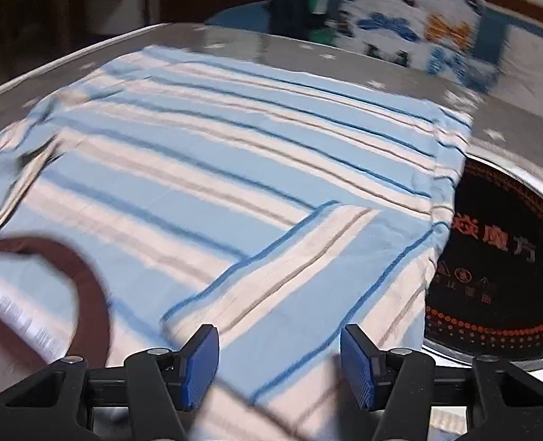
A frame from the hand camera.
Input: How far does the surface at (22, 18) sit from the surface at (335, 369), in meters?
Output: About 4.234 metres, straight-line.
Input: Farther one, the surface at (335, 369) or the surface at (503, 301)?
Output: Farther: the surface at (503, 301)
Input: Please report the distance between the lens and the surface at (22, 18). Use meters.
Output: 2.956 metres.
